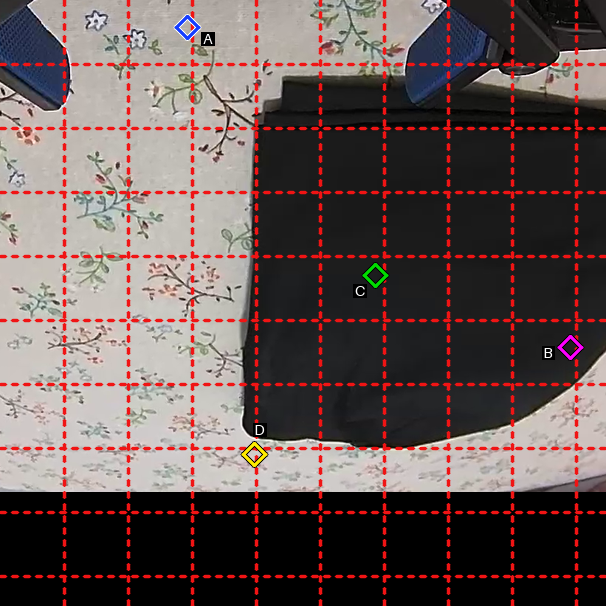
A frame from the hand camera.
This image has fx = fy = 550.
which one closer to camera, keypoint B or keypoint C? That would be keypoint C.
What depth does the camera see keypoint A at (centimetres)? It's 19.3 cm away.
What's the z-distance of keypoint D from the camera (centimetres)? About 49.5 cm from the camera.
